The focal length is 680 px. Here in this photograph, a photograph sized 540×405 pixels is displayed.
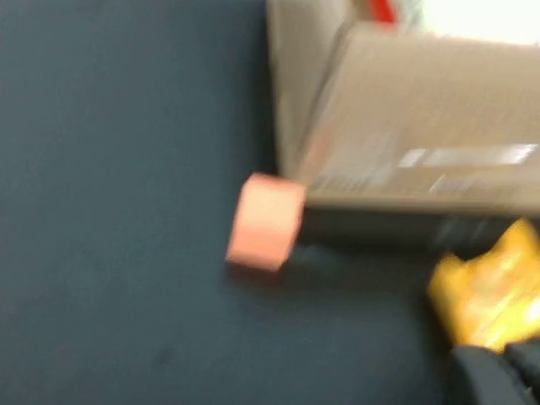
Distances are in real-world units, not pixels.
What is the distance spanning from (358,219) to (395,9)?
7.01 inches

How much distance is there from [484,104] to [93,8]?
337 mm

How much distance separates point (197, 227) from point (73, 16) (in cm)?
23.2

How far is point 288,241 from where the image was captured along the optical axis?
1.411ft

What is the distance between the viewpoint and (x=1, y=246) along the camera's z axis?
16.57 inches

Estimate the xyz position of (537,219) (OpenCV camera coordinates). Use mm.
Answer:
(195, 13, 513)

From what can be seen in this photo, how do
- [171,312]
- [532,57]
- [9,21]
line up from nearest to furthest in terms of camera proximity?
[532,57], [171,312], [9,21]

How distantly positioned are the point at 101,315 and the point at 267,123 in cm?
20.3

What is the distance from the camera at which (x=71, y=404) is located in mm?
368

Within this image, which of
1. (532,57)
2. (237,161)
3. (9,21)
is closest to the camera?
(532,57)

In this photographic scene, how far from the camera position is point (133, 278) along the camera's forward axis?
42.3 centimetres

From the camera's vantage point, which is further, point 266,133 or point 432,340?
point 266,133

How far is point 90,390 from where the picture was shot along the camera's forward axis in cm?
37.5

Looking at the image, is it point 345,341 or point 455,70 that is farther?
point 345,341

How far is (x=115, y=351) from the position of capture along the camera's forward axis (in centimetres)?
39.2

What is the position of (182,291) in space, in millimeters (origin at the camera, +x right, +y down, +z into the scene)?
(-55, 56, 423)

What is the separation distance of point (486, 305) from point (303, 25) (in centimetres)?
21.2

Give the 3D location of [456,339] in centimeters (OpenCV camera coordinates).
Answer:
(11.6, 8.6, 43.2)

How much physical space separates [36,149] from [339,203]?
0.217 metres

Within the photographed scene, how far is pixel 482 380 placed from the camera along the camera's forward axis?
0.320 ft

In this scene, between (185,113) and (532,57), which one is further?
(185,113)

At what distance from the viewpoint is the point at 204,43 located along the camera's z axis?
0.568 metres

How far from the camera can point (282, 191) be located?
1.442 feet
